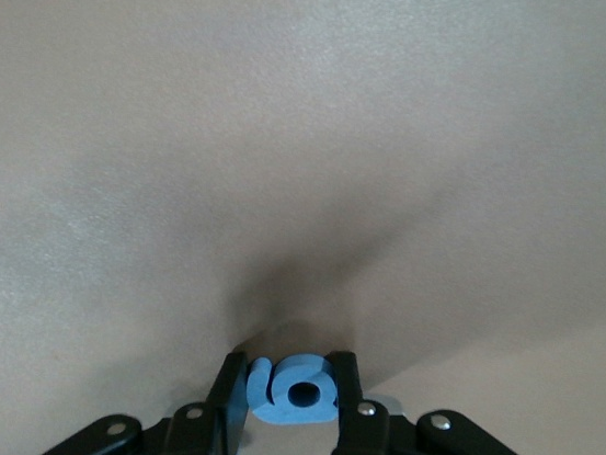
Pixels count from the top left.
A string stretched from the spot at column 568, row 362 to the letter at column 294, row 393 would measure 4.1in.
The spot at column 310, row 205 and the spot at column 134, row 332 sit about 3.2in from each other.
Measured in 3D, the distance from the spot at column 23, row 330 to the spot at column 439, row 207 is 6.1in.
